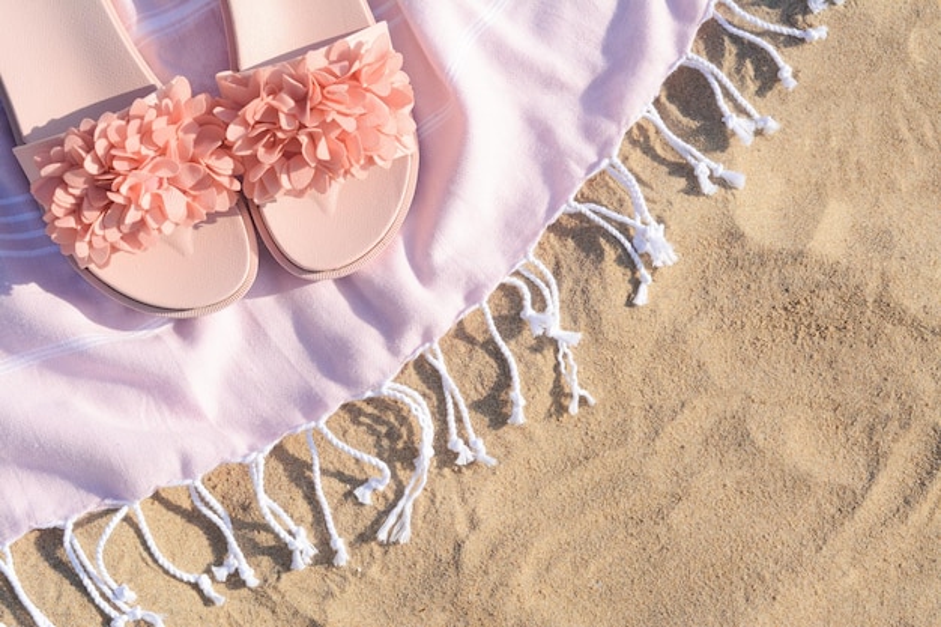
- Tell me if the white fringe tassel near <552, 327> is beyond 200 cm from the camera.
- No.
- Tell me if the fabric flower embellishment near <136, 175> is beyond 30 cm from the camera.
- Yes.
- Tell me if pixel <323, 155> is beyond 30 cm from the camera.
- Yes.
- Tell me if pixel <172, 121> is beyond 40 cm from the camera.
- Yes.
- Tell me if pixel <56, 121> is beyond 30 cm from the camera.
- Yes.
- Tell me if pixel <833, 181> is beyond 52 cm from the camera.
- Yes.
